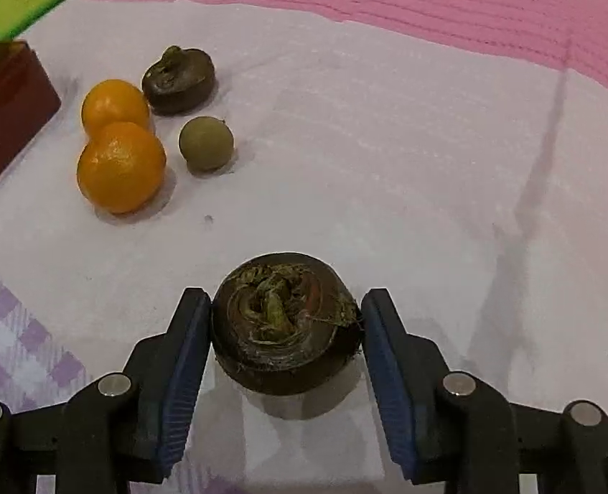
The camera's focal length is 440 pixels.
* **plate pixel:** not found
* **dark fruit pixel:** column 284, row 332
